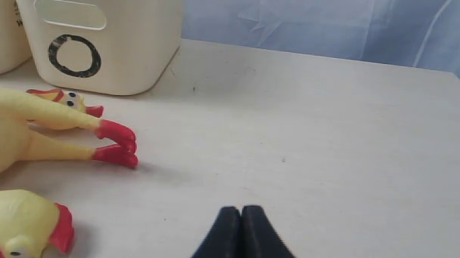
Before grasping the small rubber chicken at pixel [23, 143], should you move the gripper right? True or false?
False
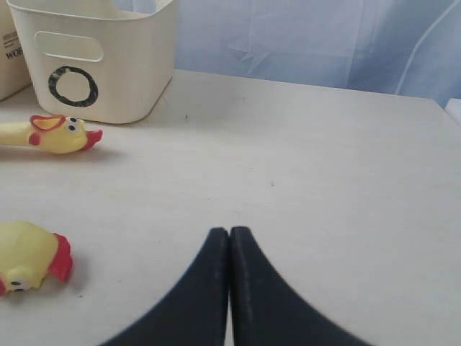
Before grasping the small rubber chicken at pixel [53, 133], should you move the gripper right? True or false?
False
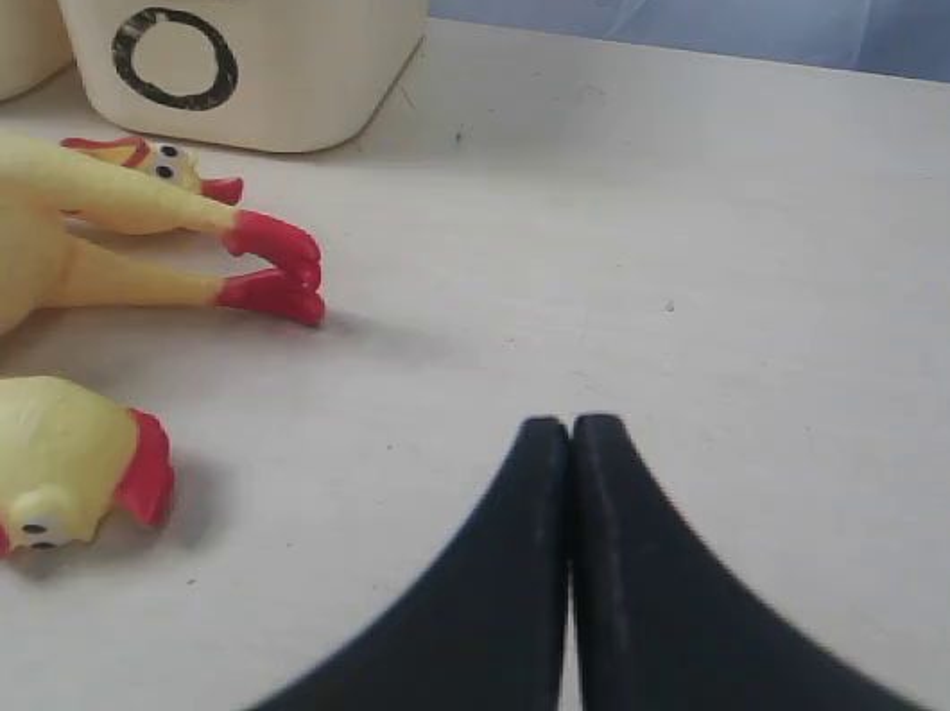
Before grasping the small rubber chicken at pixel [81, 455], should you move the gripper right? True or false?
False
